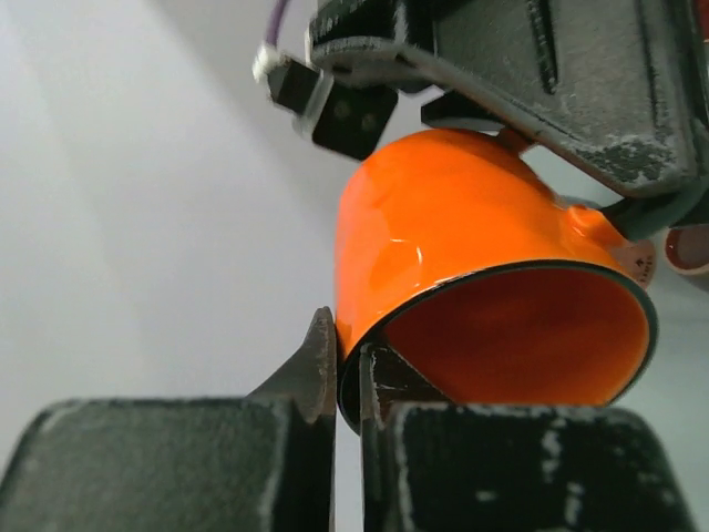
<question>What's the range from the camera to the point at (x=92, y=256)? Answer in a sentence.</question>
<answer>It's 55.0 centimeters away.</answer>
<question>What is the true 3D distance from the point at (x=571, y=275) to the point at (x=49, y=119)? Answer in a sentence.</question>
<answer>It's about 62.7 centimeters.</answer>
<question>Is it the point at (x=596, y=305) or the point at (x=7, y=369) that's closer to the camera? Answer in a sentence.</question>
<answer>The point at (x=596, y=305) sits closer.</answer>
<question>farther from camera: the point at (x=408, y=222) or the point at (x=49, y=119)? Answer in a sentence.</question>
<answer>The point at (x=49, y=119) lies farther out.</answer>
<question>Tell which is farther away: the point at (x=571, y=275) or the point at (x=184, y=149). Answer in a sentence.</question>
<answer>The point at (x=184, y=149) lies farther out.</answer>
